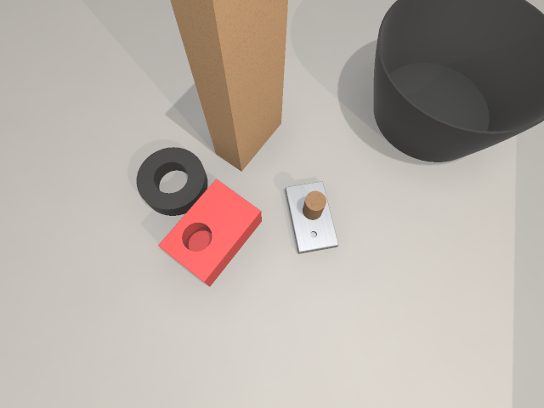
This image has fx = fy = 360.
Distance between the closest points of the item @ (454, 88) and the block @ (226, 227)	14.4 centimetres
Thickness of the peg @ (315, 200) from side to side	1.8 centimetres
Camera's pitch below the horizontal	70°
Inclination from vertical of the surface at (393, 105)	11°
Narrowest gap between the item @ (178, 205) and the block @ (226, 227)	0.8 centimetres
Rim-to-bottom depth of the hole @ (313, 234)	0.4 centimetres
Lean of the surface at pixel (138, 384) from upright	90°
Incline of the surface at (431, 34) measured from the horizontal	76°
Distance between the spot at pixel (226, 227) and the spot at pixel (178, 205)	5.4 centimetres
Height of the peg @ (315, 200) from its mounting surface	2.7 centimetres
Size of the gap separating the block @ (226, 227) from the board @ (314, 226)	2.8 centimetres
